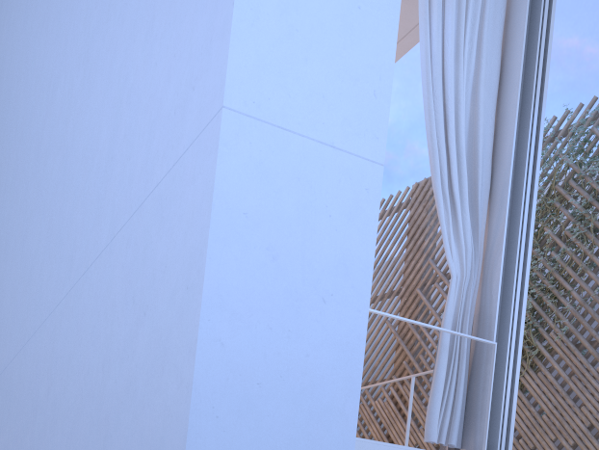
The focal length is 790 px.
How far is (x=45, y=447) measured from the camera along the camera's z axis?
4.84ft

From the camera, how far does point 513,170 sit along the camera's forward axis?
12.4ft

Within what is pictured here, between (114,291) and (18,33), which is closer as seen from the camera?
(114,291)

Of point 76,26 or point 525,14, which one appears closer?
point 76,26

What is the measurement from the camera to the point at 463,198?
3.66 metres

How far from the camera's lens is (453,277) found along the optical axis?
3537 millimetres

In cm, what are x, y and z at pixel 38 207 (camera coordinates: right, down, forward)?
(-67, -4, 218)

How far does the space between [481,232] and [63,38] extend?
2.05 m

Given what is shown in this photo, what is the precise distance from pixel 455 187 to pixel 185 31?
106 inches

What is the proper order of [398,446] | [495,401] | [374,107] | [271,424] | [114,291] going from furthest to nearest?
[495,401] > [398,446] > [114,291] > [374,107] > [271,424]

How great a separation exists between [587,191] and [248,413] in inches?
211

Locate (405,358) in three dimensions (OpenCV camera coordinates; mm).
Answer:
(907, 1079, 6809)

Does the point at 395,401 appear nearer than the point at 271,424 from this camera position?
No

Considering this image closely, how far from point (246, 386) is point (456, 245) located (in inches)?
115

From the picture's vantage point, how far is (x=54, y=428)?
142cm

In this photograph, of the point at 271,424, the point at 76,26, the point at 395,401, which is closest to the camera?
the point at 271,424

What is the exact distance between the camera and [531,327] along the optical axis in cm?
561

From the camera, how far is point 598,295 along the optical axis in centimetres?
535

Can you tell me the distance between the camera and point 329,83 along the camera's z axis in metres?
0.95

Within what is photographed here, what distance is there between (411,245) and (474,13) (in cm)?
338

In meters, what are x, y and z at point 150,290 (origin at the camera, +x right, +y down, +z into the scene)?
(-0.18, 0.08, 0.99)

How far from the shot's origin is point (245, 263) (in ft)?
2.76

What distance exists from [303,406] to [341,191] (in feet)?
0.77
